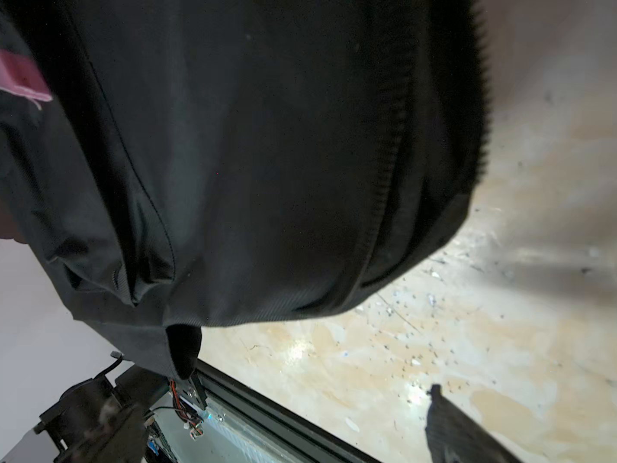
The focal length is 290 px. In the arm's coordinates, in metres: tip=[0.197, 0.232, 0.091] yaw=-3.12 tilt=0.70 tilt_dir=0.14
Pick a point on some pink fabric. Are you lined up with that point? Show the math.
Pink fabric: at (15, 72)
Spot straight below the gripper: (397, 294)
Error right in the image ≈ -0.189 m
Error up in the image ≈ 0.088 m
Image right, in the arm's axes = (cos(yaw), sin(yaw)) = (cos(-3.12), sin(-3.12)) = (-1.000, -0.022)
Image up, in the arm's axes = (-sin(yaw), cos(yaw)) = (0.022, -1.000)
Move = error right × image right + error up × image up = -0.189 × (-1.000, -0.022) + 0.088 × (0.022, -1.000) = (0.191, -0.084) m
Target = tip + move = (0.197, 0.232) + (0.191, -0.084) = (0.388, 0.148) m
Length of the move = √(0.191² + (-0.084)²) = 0.209 m
Lined up (within 0.02 m)? 0.209 ≥ 0.02, so no
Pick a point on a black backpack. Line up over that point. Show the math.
Black backpack: at (246, 163)
Spot straight below the gripper: (397, 294)
Error right in the image ≈ -0.051 m
Error up in the image ≈ 0.063 m
Image right, in the arm's axes = (cos(yaw), sin(yaw)) = (cos(-3.12), sin(-3.12)) = (-1.000, -0.022)
Image up, in the arm's axes = (-sin(yaw), cos(yaw)) = (0.022, -1.000)
Move = error right × image right + error up × image up = -0.051 × (-1.000, -0.022) + 0.063 × (0.022, -1.000) = (0.052, -0.062) m
Target = tip + move = (0.197, 0.232) + (0.052, -0.062) = (0.249, 0.170) m
Length of the move = √(0.052² + (-0.062)²) = 0.081 m
Lined up before moving (within 0.02 m)? 0.081 ≥ 0.02, so no
